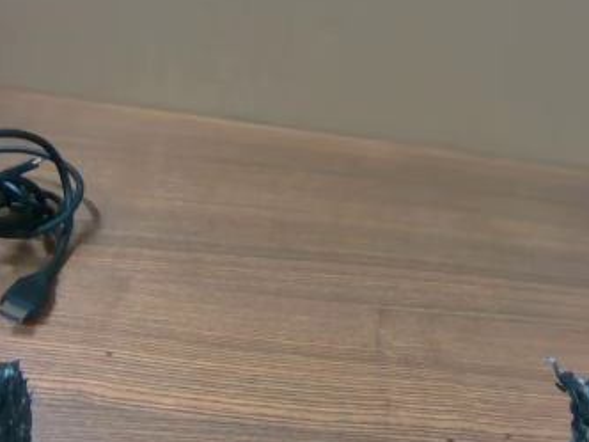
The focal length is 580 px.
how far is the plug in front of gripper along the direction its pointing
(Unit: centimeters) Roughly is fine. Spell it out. twenty centimetres
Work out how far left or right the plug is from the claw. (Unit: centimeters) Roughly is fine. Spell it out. left: sixteen centimetres
